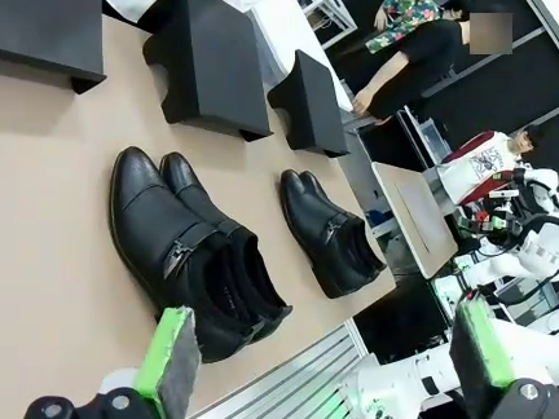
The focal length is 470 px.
Pixel 76,18 closer than pixel 425,281? Write 1 for yes and 0 for no.
Answer:
1
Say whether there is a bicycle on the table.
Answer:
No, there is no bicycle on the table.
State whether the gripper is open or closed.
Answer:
It is open.
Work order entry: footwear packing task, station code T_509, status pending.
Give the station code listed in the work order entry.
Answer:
T_509
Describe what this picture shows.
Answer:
Two pairs of black buckled dress shoes sit on a light tan table beside black boxes, with green-edged gripper jaws in the foreground and people and robotic equipment in the background.
